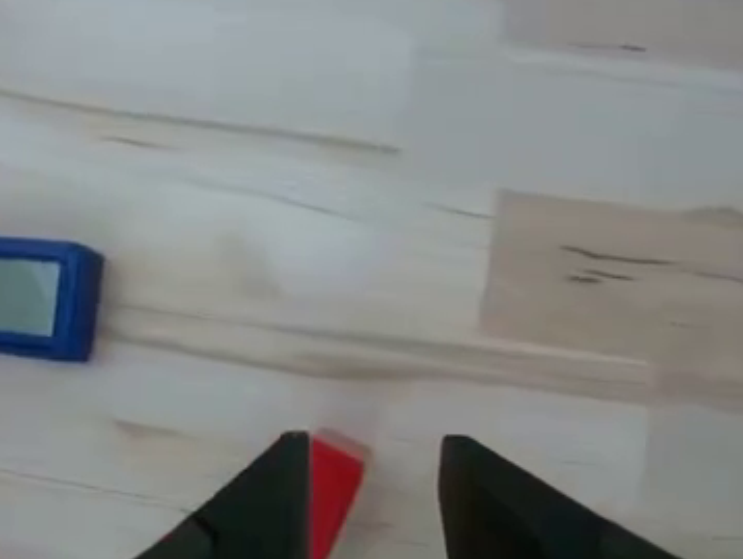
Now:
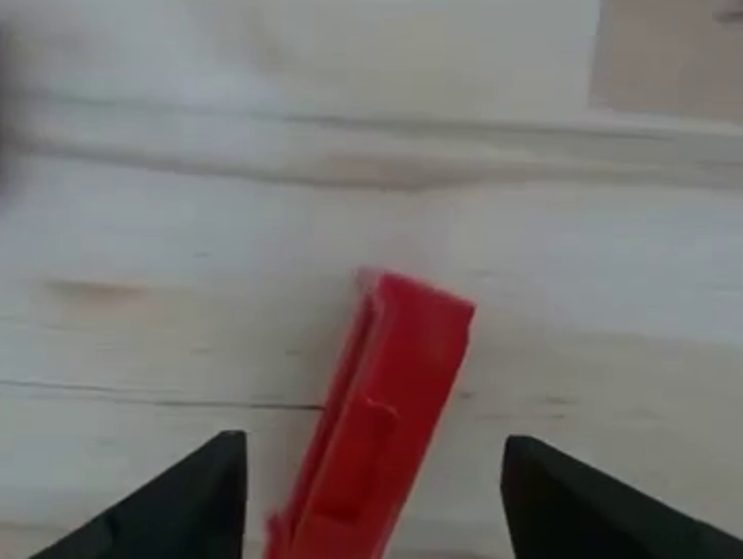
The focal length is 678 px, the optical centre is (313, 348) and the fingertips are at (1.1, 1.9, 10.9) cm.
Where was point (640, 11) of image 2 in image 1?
[512, 272]
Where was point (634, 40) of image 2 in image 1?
[509, 292]
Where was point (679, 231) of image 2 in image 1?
[542, 421]
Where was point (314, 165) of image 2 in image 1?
[288, 358]
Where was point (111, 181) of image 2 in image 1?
[161, 362]
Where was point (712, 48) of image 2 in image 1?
[565, 300]
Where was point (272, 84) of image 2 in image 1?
[267, 307]
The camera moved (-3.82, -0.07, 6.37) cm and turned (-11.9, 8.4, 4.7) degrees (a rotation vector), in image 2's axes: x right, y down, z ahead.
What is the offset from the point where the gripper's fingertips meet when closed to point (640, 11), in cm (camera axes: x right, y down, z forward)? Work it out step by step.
In image 1: (512, 272)
Lens distortion: small
Without the rotation = (512, 272) rotated by (11.9, -8.4, -4.7) degrees = (402, 116)
Disparity in x = 402 - 640 = -238 px
Pixels from centre = 402 - 313 = 89 px
Depth = (focal length * move right - pixels from centre * move ahead) / disparity = (678 * (-3.82) - 89 * 6.37) / (-238) = (-2589.96 - 566.93) / (-238) = -3156.89 / (-238) = 13.3 cm
Right of the camera = (x - centre x) * depth / focal length = (640 - 313) * 13.3 / 678 = 6.4 cm
Down from the camera = (y - centre y) * depth / focal length = (11 - 348) * 13.3 / 678 = -6.6 cm
Offset = (right, down, depth) - fingertips = (6.4, -6.6, 13.3) - (1.1, 1.9, 10.9) = (5.3, -8.5, 2.4) cm
If I closed now, would that point be between the fingertips? no
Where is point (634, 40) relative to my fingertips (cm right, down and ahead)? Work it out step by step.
In image 1: (509, 292)
Lens distortion: small
Without the rotation = (509, 292) rotated by (11.9, -8.4, -4.7) degrees = (399, 137)
Disparity in x = 399 - 634 = -235 px
Pixels from centre = 399 - 313 = 86 px
Depth = (focal length * move right - pixels from centre * move ahead) / disparity = (678 * (-3.82) - 86 * 6.37) / (-235) = (-2589.96 - 547.82) / (-235) = -3137.78 / (-235) = 13.4 cm
Right of the camera = (x - centre x) * depth / focal length = (634 - 313) * 13.4 / 678 = 6.3 cm
Down from the camera = (y - centre y) * depth / focal length = (40 - 348) * 13.4 / 678 = -6.1 cm
Offset = (right, down, depth) - fingertips = (6.3, -6.1, 13.4) - (1.1, 1.9, 10.9) = (5.2, -8.0, 2.5) cm
If I closed now, would that point be between the fingertips? no
